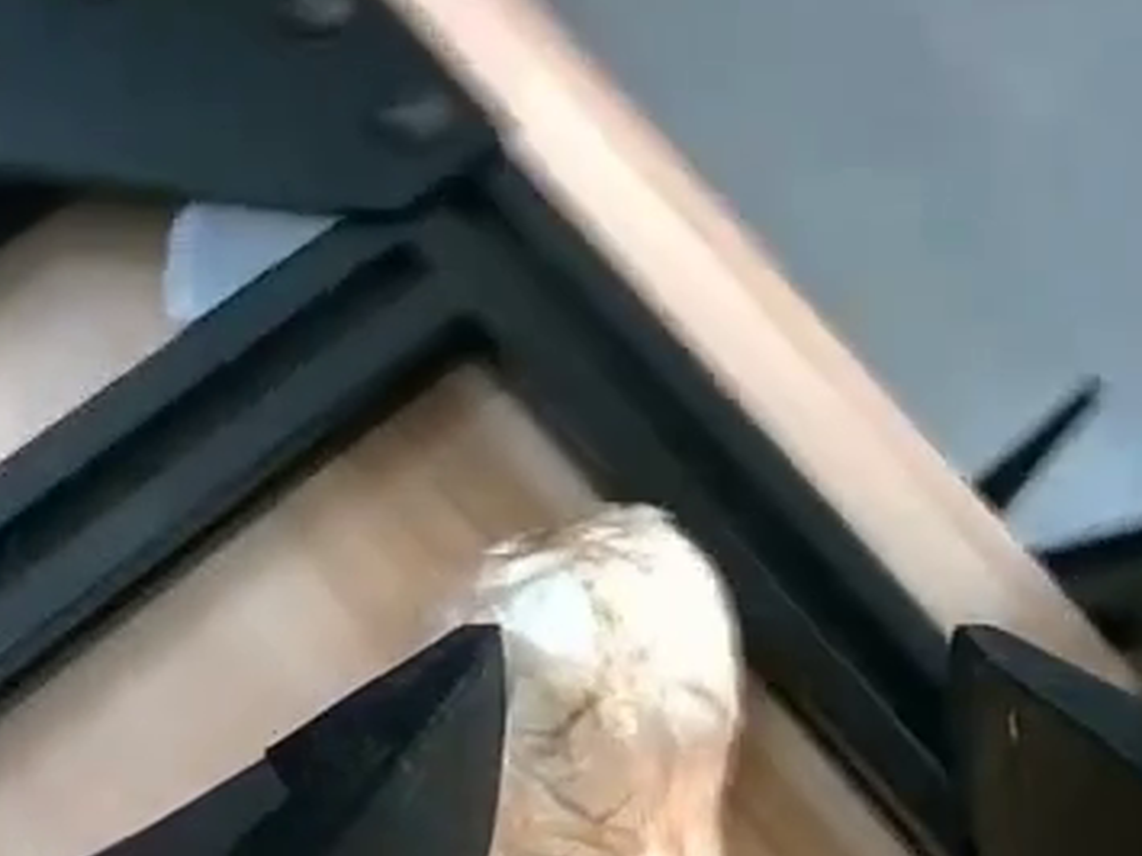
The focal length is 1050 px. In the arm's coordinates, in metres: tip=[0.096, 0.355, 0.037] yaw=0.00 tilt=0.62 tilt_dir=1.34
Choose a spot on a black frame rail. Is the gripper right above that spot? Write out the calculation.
Black frame rail: at (670, 461)
Where the gripper would land: (704, 690)
Gap right in the image ≈ -0.001 m
Gap up in the image ≈ 0.034 m
Image right, in the arm's axes = (cos(yaw), sin(yaw)) = (cos(0.00), sin(0.00)) = (1.000, 0.000)
Image up, in the arm's axes = (-sin(yaw), cos(yaw)) = (0.000, 1.000)
Move = gap right * image right + gap up * image up = -0.001 * (1.000, 0.000) + 0.034 * (0.000, 1.000) = (-0.001, 0.034) m
Target = tip + move = (0.096, 0.355) + (-0.001, 0.034) = (0.095, 0.389) m
Length of the move = sqrt((-0.001)^2 + 0.034^2) = 0.034 m
Lined up (within 0.02 m)? 0.034 >= 0.02, so no
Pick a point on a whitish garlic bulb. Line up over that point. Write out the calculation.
Whitish garlic bulb: at (612, 712)
Where the gripper would land: (704, 690)
Gap right in the image ≈ -0.011 m
Gap up in the image ≈ -0.002 m
Image right, in the arm's axes = (cos(yaw), sin(yaw)) = (cos(0.00), sin(0.00)) = (1.000, 0.000)
Image up, in the arm's axes = (-sin(yaw), cos(yaw)) = (0.000, 1.000)
Move = gap right * image right + gap up * image up = -0.011 * (1.000, 0.000) + (-0.002) * (0.000, 1.000) = (-0.011, -0.002) m
Target = tip + move = (0.096, 0.355) + (-0.011, -0.002) = (0.085, 0.353) m
Length of the move = sqrt((-0.011)^2 + (-0.002)^2) = 0.011 m
Lined up to begin with (within 0.02 m)? 0.011 < 0.02, so yes
